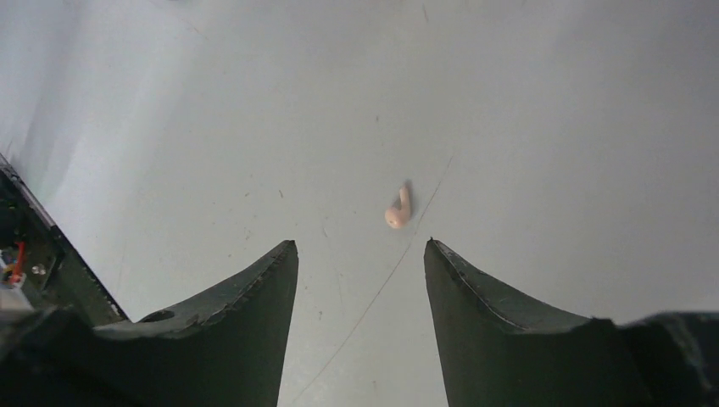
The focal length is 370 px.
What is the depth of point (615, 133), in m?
0.22
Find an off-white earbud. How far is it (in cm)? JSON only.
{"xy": [395, 215], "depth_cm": 27.5}
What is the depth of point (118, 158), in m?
0.41
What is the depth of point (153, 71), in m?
0.38
